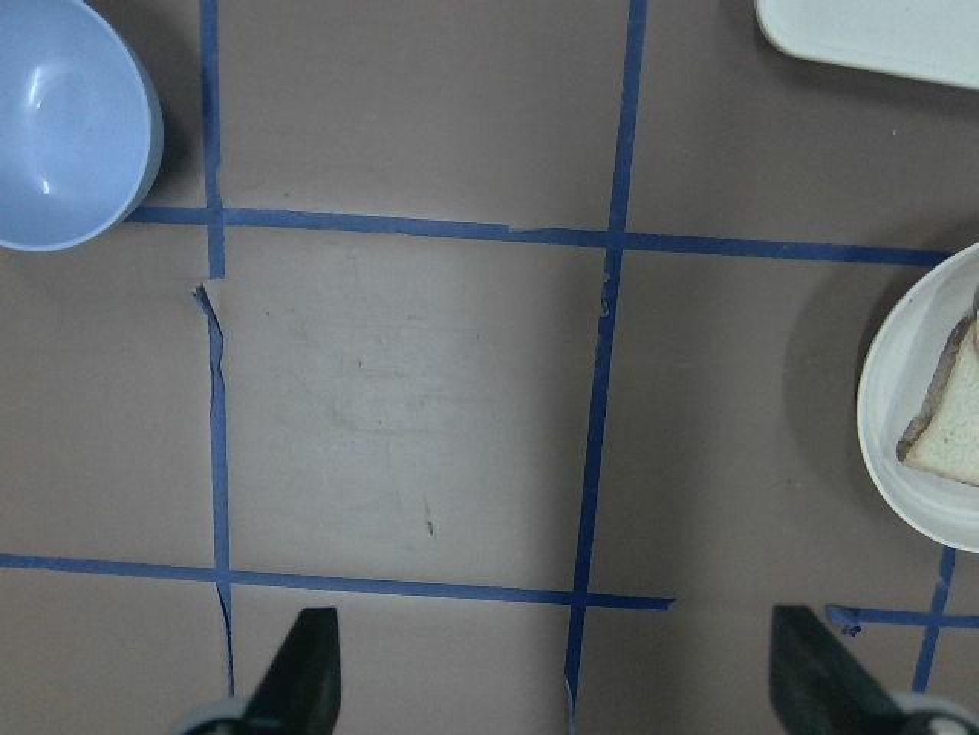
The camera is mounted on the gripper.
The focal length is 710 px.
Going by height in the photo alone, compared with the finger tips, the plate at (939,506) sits higher.
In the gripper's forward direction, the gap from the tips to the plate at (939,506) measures 11.1 in.
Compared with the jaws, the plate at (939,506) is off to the right.
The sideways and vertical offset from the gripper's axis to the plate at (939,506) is 10.5 in right and 2.4 in down.
